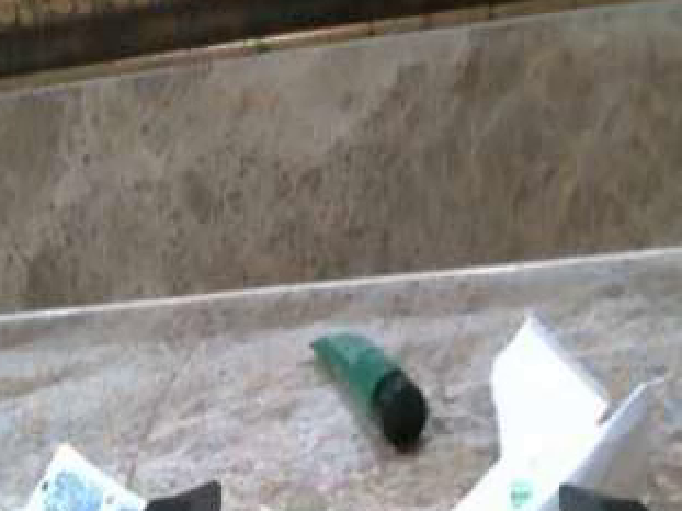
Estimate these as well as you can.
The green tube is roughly 2.9 cm across.
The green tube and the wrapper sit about 9.2 cm from each other.
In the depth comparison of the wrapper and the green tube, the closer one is the wrapper.
